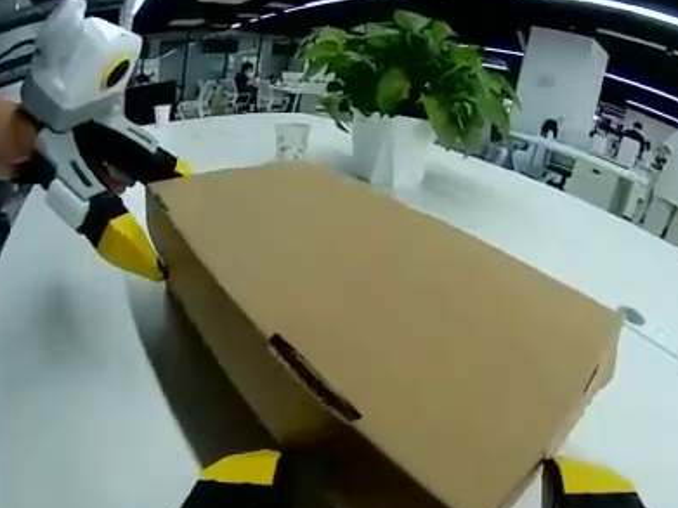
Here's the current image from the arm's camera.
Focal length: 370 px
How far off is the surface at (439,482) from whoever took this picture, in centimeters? 6.6
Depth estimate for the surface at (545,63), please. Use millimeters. 4380
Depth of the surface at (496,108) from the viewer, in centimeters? 52.0
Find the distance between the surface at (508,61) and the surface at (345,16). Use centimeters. 294.4
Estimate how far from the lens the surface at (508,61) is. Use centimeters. 509.7
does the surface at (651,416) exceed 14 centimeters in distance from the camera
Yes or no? yes
